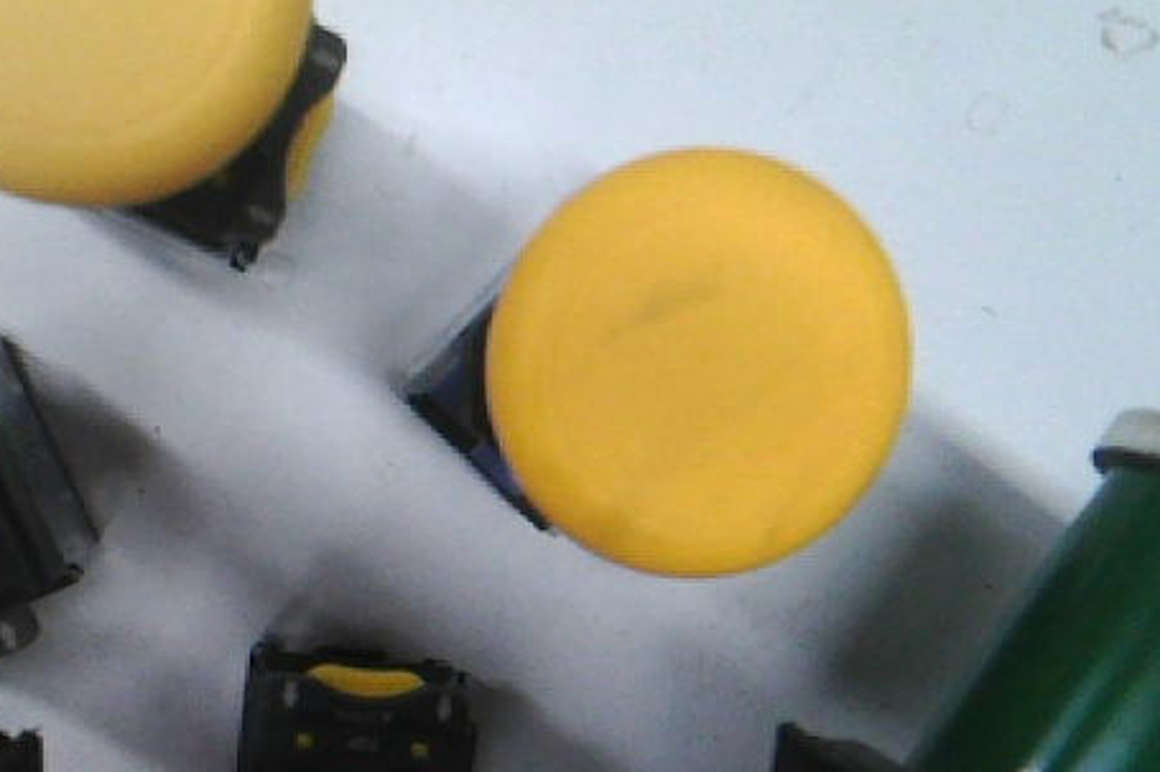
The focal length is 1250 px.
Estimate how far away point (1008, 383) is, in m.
0.188
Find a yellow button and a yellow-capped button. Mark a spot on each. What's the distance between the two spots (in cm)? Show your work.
Yellow button: pixel (697, 373), depth ≈ 11.2 cm
Yellow-capped button: pixel (72, 90), depth ≈ 10.1 cm
Gap across the image ≈ 5.7 cm
Depth gap = 11.2 - 10.1 = 1.1 cm
Distance = √(gap across the image² + depth gap²) = √(5.7² + 1.1²) = 5.8 cm
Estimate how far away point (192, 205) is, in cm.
14.0
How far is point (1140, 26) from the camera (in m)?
0.184
